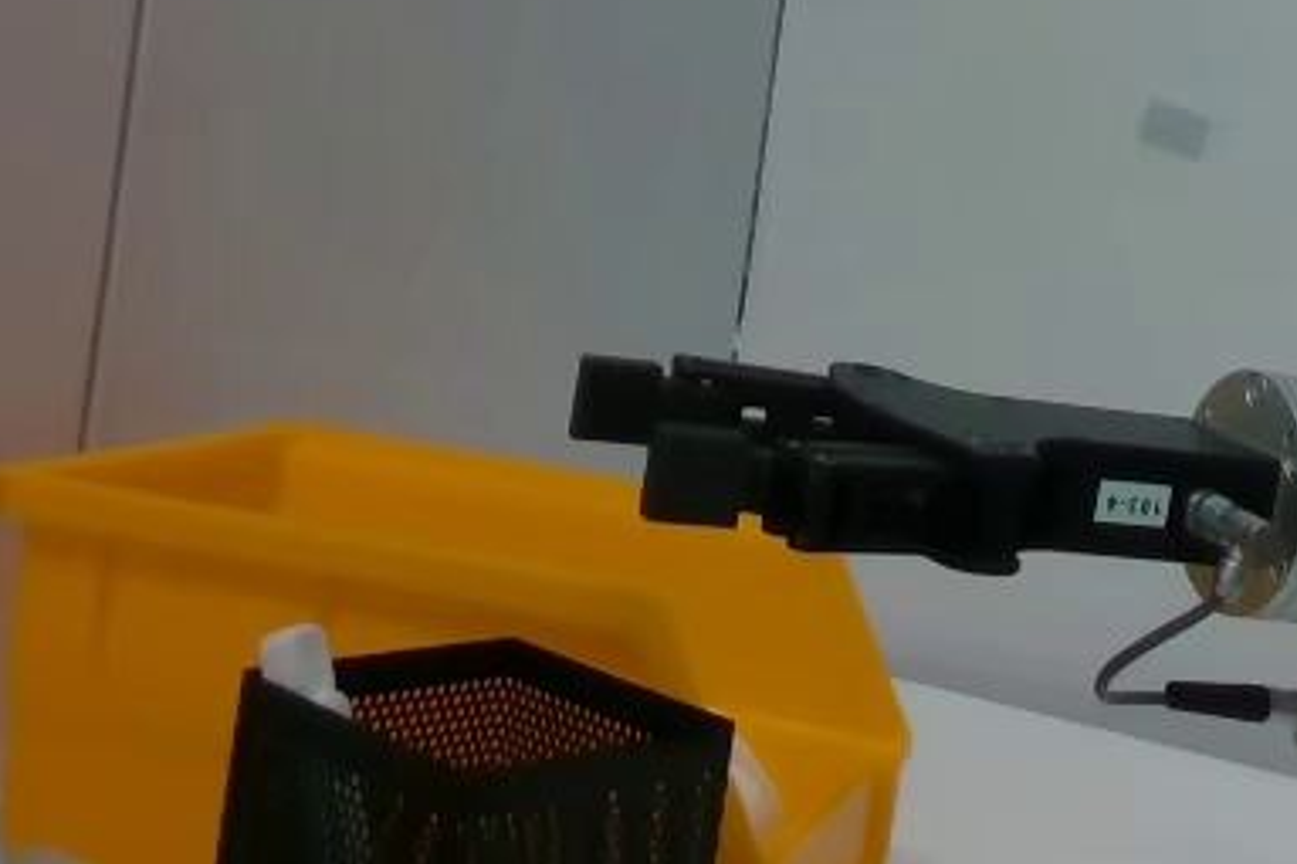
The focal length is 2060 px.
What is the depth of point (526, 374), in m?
0.83
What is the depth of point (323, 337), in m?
0.71
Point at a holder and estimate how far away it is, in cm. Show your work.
Position in the image: (462, 825)
Edge pixels: (225, 808), (723, 808)
Size in pixels = 723 - 225 = 498 px
True size ≈ 9.6 cm
Depth = focal length * true size / size in pixels = 2060 * 9.6 / 498 = 39.7 cm
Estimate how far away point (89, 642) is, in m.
0.52
